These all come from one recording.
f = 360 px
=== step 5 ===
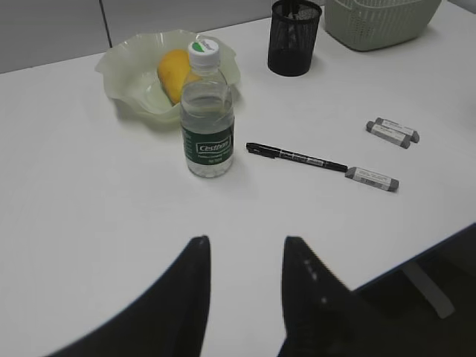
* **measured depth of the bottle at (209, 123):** 16 in
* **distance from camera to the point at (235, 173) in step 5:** 19 in
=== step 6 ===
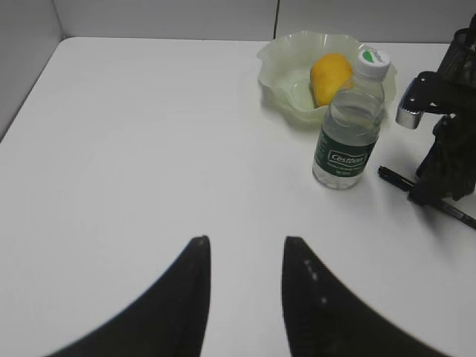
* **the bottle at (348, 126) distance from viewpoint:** 15 in
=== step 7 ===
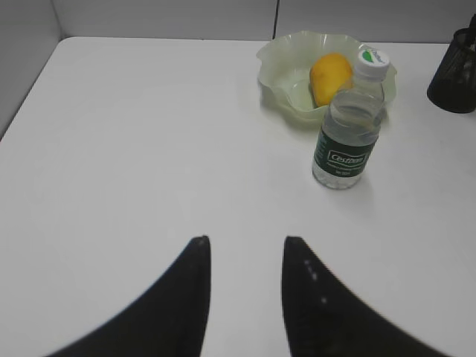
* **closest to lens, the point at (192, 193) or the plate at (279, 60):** the point at (192, 193)
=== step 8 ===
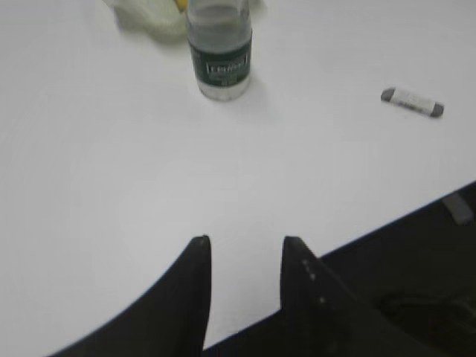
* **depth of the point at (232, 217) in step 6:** 17 in
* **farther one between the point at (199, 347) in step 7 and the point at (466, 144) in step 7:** the point at (466, 144) in step 7
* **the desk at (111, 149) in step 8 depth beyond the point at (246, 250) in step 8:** 2 in
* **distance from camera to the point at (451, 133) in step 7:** 21 in
